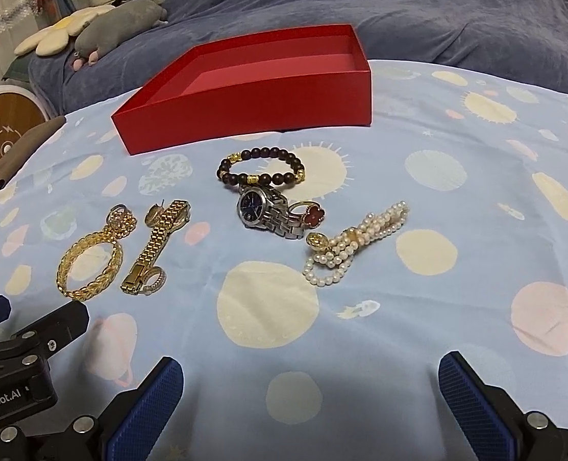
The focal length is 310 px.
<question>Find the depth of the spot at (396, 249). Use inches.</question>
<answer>6.4</answer>
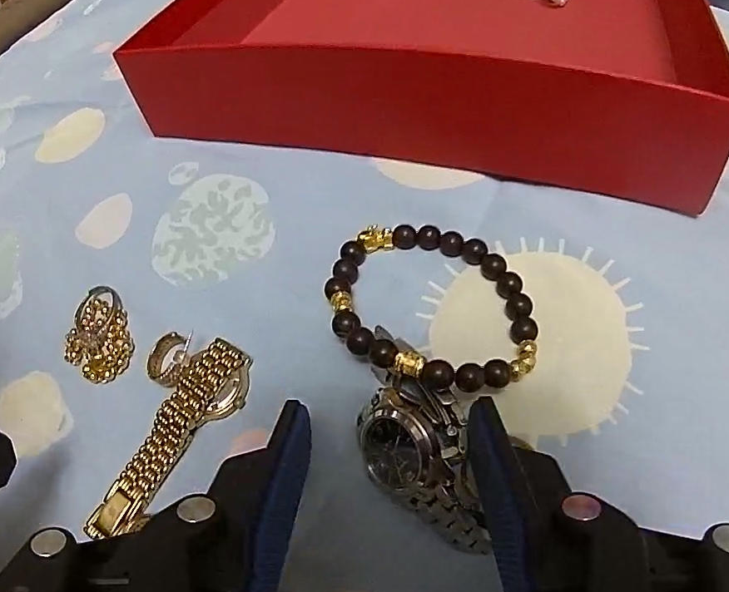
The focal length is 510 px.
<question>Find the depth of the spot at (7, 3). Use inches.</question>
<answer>16.7</answer>
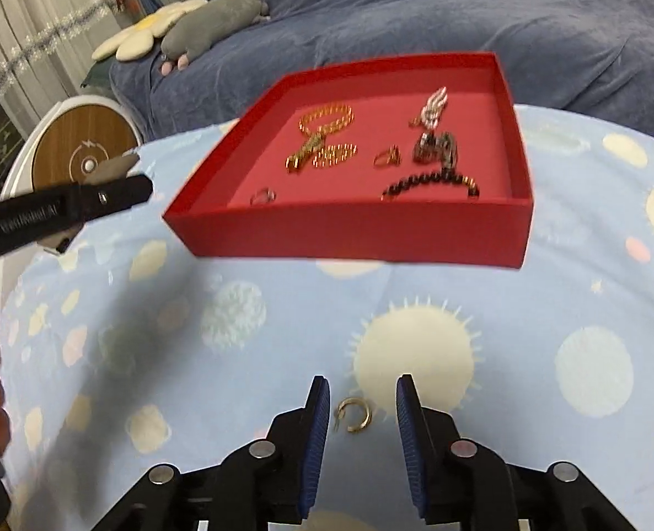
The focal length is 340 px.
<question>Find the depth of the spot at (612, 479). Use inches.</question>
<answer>3.4</answer>
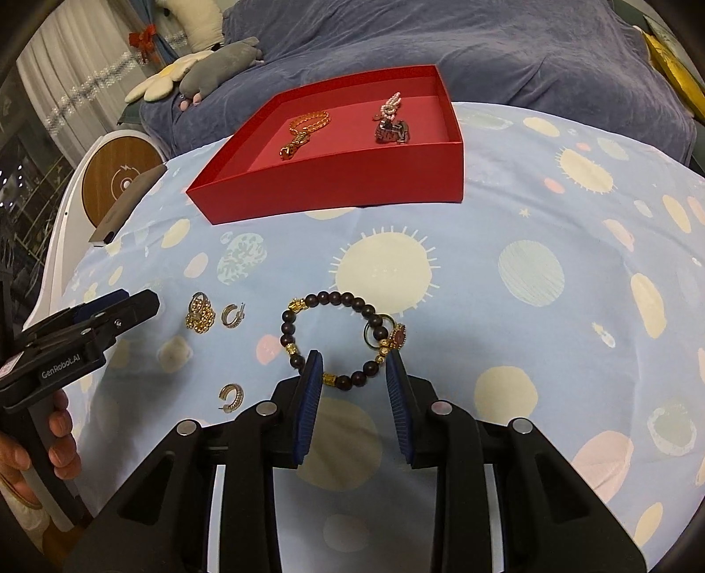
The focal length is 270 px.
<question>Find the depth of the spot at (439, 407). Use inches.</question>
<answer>3.0</answer>
